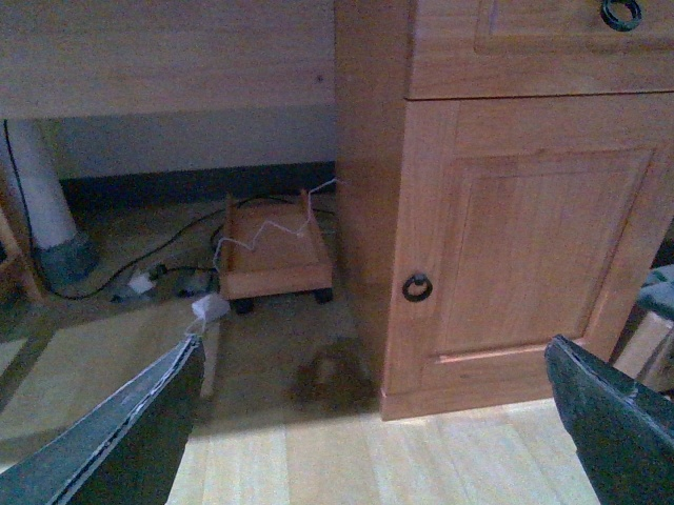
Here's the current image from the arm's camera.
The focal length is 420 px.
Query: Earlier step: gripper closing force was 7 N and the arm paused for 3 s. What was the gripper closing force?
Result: The gripper closing force was 7 N.
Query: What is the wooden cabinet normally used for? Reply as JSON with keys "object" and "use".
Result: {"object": "wooden cabinet", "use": "storing things"}
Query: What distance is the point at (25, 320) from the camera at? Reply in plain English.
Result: Roughly 98.6 cm from the viewpoint.
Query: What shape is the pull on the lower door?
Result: A round ring.
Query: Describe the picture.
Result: A wooden cabinet with dark ring pulls stands on a pale wood floor beside a shadowy space holding cables and a low wooden tray on wheels, with dark gripper fingers at the lower edges.
